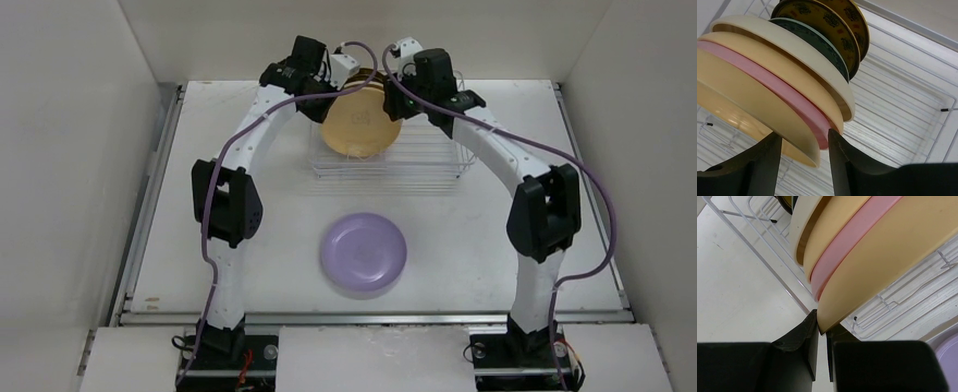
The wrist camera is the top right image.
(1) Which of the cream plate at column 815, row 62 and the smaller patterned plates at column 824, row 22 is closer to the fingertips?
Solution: the cream plate
